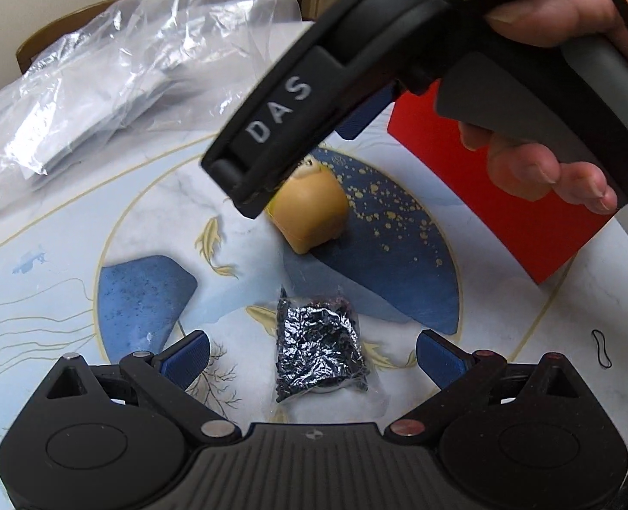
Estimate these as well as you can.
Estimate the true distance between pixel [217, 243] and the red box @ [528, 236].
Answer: 22.7 cm
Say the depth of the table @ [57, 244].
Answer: 18.5 cm
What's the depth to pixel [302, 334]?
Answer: 15.0 cm
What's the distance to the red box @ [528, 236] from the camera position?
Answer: 20.8 cm
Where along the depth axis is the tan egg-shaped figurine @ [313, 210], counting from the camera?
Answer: 17.9 cm
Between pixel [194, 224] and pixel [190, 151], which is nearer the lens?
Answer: Pixel [194, 224]
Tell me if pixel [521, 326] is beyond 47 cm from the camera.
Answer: No
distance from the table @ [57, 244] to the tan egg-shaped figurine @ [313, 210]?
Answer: 19.2 cm
